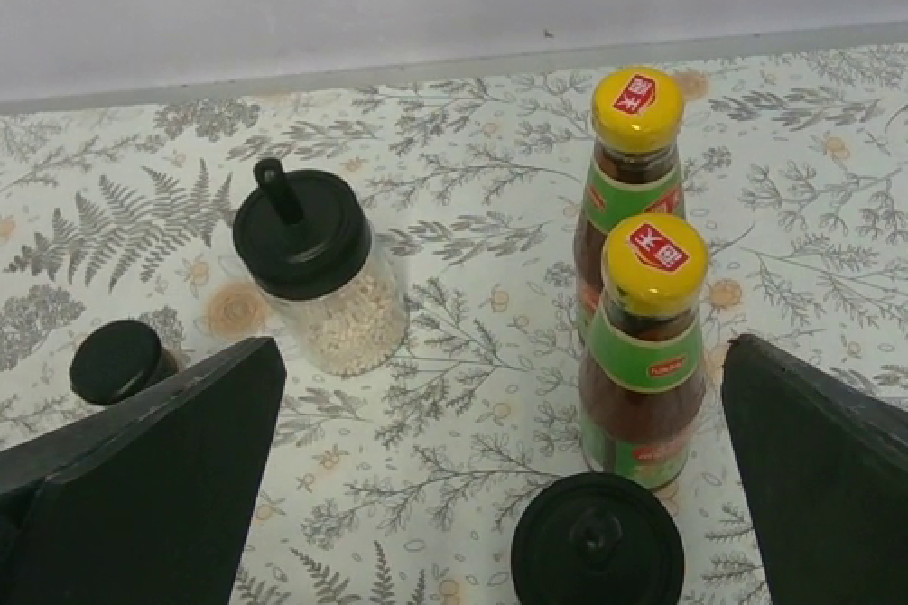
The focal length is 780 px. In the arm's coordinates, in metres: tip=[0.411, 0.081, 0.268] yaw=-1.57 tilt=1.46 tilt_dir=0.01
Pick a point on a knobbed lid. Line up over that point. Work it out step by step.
Knobbed lid: pixel (598, 557)
Spot straight below the gripper: (552, 548)
Gap right in the image: about 0.016 m
Gap up in the image: about -0.005 m
Image right, in the arm's axes = (cos(yaw), sin(yaw)) = (cos(-1.57), sin(-1.57)) = (0.001, -1.000)
Image up, in the arm's axes = (-sin(yaw), cos(yaw)) = (1.000, 0.001)
Move = gap right * image right + gap up * image up = 0.016 * (0.001, -1.000) + (-0.005) * (1.000, 0.001) = (-0.005, -0.016) m
Target = tip + move = (0.411, 0.081) + (-0.005, -0.016) = (0.406, 0.065) m
Distance to move = sqrt((-0.005)^2 + (-0.016)^2) = 0.017 m
Lined up to begin with (within 0.02 m)? 0.017 < 0.02, so yes
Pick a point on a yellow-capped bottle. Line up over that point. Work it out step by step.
Yellow-capped bottle: pixel (636, 100)
Spot straight below the gripper: (552, 548)
Gap right in the image: about 0.041 m
Gap up in the image: about 0.133 m
Image right, in the arm's axes = (cos(yaw), sin(yaw)) = (cos(-1.57), sin(-1.57)) = (0.001, -1.000)
Image up, in the arm's axes = (-sin(yaw), cos(yaw)) = (1.000, 0.001)
Move = gap right * image right + gap up * image up = 0.041 * (0.001, -1.000) + 0.133 * (1.000, 0.001) = (0.133, -0.041) m
Target = tip + move = (0.411, 0.081) + (0.133, -0.041) = (0.544, 0.040) m
Distance to move = sqrt(0.133^2 + (-0.041)^2) = 0.139 m
Lined up to begin with (within 0.02 m)? 0.139 >= 0.02, so no
